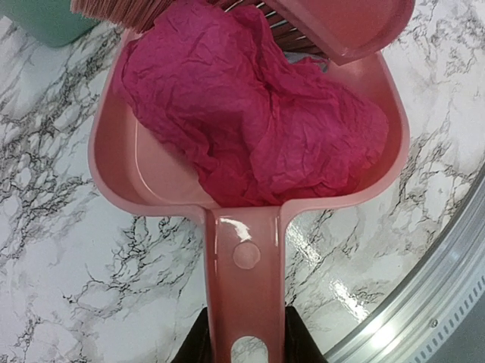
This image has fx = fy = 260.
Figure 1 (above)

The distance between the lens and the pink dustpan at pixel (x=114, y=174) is 0.102 m.
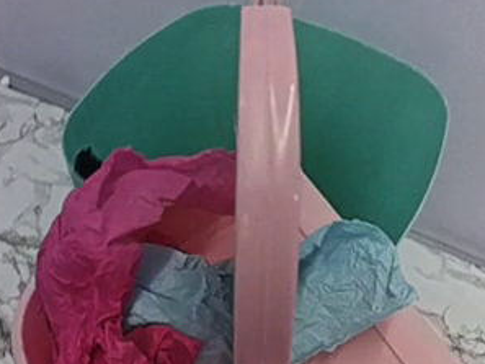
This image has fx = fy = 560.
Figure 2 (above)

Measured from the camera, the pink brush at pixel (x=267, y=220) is 0.084 m away.
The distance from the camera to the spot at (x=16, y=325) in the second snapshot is 0.174 m.
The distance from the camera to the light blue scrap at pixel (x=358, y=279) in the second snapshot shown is 0.151 m.
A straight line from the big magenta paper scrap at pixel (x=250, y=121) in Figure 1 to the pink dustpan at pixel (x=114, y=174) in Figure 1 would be 0.066 m long.
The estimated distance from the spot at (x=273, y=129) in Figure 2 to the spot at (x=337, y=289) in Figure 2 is 0.076 m.
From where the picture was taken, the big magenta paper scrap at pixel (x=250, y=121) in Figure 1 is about 0.077 m away.
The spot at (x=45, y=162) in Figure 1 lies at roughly 0.224 m from the camera.
